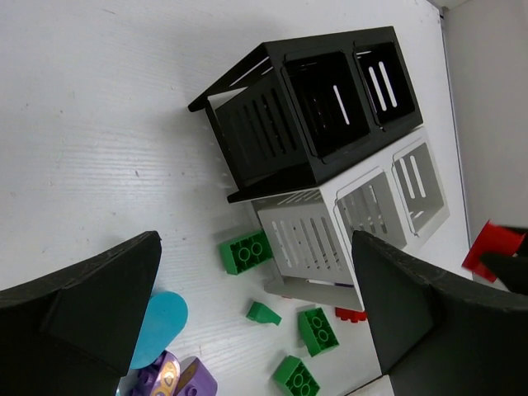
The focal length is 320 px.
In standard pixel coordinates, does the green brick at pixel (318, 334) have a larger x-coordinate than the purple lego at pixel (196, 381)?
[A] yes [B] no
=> A
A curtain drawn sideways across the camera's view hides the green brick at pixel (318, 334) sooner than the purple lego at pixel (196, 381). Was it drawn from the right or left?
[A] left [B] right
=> B
